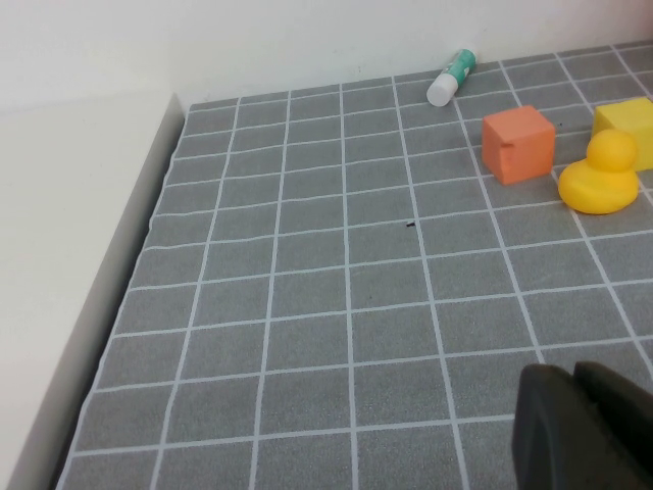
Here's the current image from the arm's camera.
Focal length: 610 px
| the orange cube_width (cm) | 6 |
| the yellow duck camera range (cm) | 41 |
